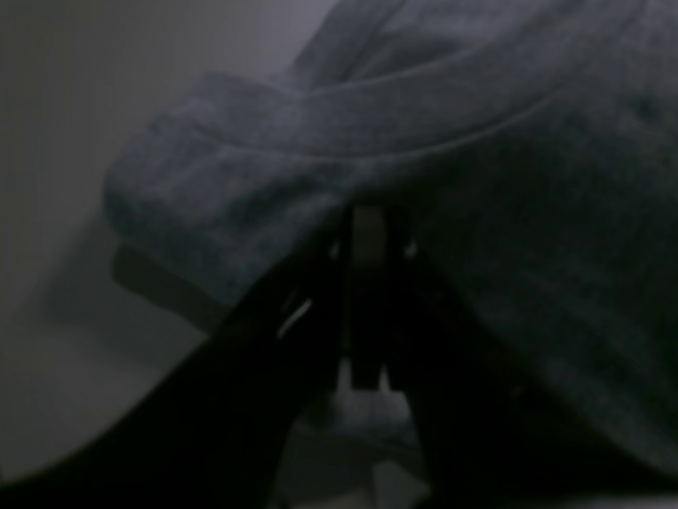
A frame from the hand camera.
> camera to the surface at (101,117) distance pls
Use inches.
5.5 in.
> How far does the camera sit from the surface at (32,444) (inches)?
4.7 in.
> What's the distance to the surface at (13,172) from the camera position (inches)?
5.3 in.
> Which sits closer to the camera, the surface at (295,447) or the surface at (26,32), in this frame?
The surface at (295,447).
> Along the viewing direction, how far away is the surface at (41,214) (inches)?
5.2 in.
